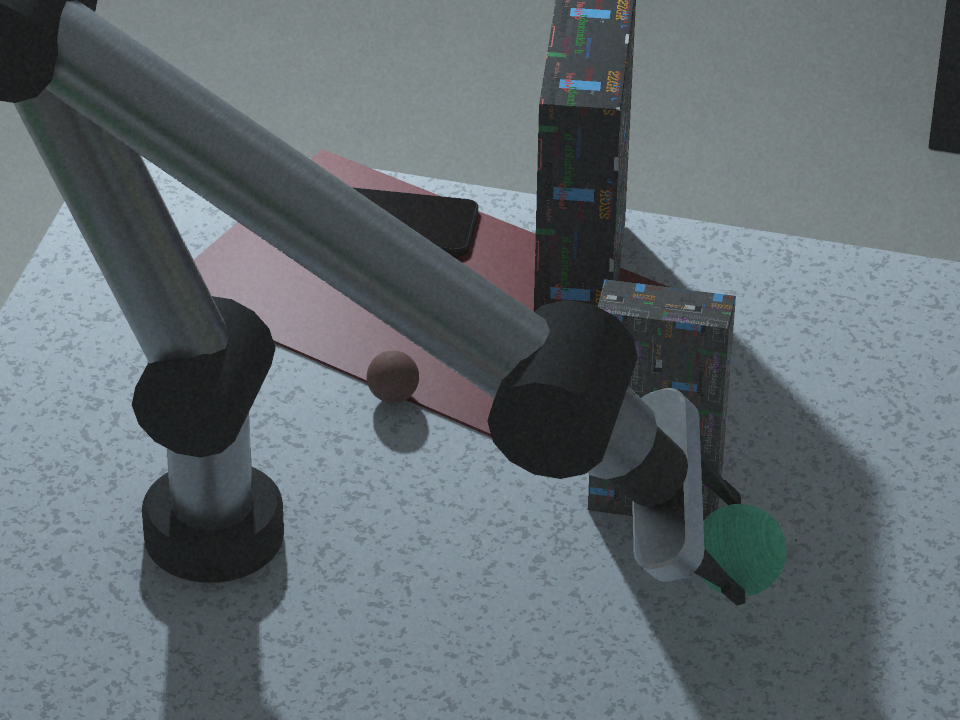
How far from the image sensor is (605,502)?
90.55 inches

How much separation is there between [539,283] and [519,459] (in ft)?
1.481

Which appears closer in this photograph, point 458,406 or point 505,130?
point 458,406

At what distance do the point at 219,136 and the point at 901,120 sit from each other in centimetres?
206.9

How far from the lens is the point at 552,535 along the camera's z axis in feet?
7.508

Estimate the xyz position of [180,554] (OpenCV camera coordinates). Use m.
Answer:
(-0.211, 0.137, 2.230)

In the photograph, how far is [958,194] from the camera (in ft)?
12.502

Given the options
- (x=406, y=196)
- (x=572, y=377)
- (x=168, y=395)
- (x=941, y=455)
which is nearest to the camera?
(x=572, y=377)

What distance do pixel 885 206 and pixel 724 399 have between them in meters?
1.609

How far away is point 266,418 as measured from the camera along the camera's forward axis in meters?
2.384

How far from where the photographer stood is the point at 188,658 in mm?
2190

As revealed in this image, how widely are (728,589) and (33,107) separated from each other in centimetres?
56.0

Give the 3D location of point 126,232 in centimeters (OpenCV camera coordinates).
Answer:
(-23.3, -8.4, 208.5)

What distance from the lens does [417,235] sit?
1985mm

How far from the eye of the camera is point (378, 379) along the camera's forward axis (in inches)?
93.33

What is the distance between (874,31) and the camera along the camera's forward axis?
4077mm

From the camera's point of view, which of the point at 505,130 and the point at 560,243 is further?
the point at 505,130
